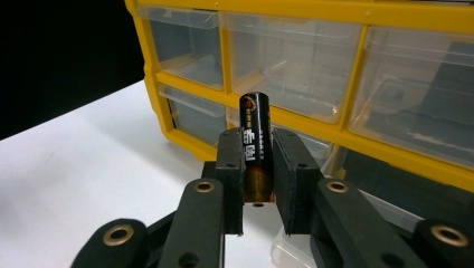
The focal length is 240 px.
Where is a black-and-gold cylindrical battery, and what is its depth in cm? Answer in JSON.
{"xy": [254, 105], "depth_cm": 9.2}
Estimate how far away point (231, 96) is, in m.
0.256
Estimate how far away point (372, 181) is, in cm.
25.4
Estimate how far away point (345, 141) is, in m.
0.196
